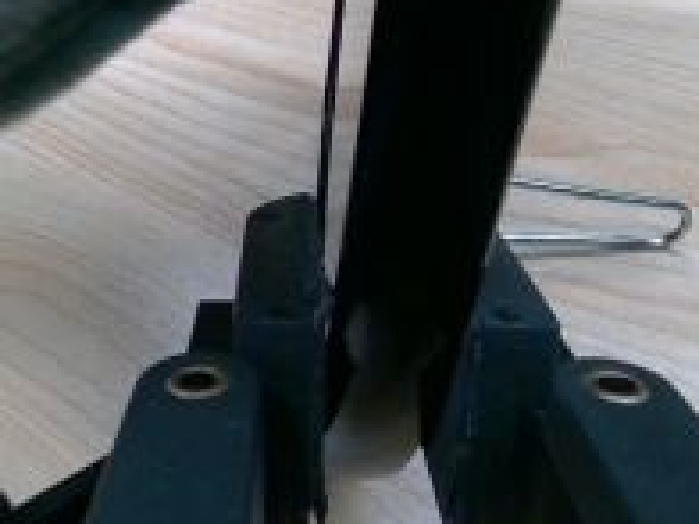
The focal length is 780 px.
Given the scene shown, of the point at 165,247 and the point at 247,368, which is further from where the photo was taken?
the point at 165,247

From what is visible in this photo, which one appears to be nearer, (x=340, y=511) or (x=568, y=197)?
(x=340, y=511)

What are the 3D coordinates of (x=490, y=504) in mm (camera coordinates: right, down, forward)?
(15, 26, 84)

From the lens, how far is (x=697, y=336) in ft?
0.551

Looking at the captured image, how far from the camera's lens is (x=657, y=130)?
0.715 ft

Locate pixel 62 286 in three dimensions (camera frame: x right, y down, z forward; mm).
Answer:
(-72, 6, 189)

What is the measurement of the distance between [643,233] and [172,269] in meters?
0.114

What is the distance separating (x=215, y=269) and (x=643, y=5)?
0.177 meters

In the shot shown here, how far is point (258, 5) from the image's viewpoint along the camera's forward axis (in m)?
0.285

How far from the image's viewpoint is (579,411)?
71 mm

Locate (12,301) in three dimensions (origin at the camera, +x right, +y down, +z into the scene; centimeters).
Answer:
(-8.3, 1.0, 18.6)

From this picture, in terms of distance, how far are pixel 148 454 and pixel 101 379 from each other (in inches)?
4.41

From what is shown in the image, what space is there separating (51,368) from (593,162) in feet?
0.480

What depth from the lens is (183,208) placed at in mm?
207

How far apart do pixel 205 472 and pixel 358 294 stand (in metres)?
0.025

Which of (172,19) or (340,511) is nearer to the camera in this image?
(340,511)

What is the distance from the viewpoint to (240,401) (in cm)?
7.1

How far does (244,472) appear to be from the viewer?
62 mm

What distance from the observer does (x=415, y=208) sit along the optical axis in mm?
71

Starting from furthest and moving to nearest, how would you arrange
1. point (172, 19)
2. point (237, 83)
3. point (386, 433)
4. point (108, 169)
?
point (172, 19) > point (237, 83) > point (108, 169) > point (386, 433)

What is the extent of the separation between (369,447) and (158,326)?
95mm

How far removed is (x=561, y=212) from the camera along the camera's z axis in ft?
0.645

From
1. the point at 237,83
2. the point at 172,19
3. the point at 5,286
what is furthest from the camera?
the point at 172,19
